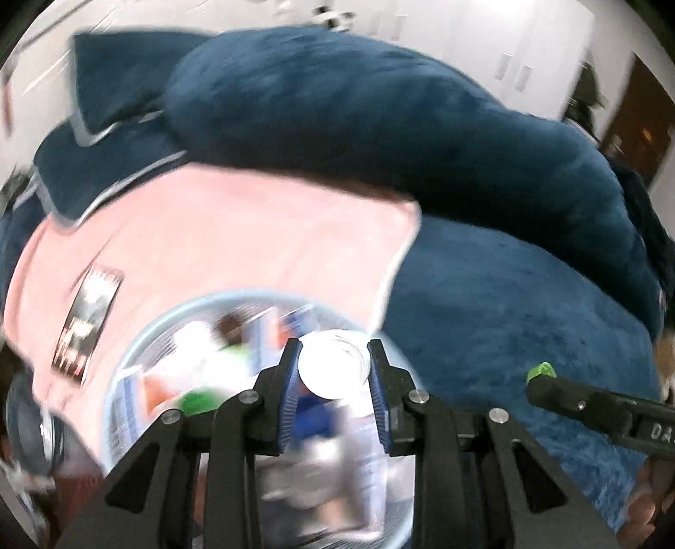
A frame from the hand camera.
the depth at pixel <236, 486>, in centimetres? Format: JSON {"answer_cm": 4.2}
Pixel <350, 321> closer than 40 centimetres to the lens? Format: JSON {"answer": true}
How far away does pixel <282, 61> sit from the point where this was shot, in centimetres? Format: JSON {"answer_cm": 38.0}
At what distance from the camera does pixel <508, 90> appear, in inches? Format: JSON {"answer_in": 41.2}
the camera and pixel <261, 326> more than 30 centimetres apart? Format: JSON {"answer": false}
